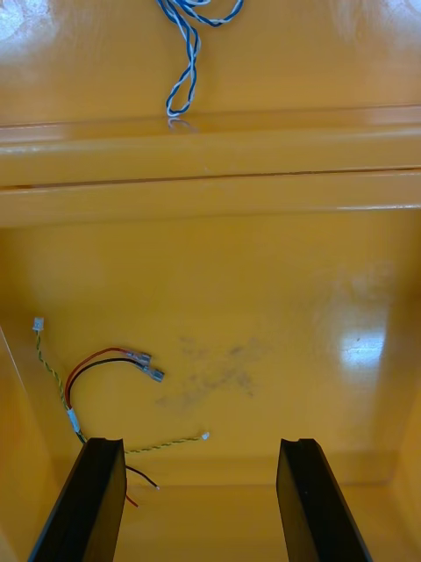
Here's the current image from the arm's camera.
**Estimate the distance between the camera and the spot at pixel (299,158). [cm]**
From the viewpoint of this photo, the spot at pixel (299,158) is 12.5 cm away.

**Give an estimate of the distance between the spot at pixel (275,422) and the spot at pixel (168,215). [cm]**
The distance from the spot at pixel (275,422) to the spot at pixel (168,215) is 20.9 cm.

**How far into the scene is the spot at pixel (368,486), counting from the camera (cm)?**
Seen from the camera, the spot at pixel (368,486) lies at a depth of 30.5 cm.

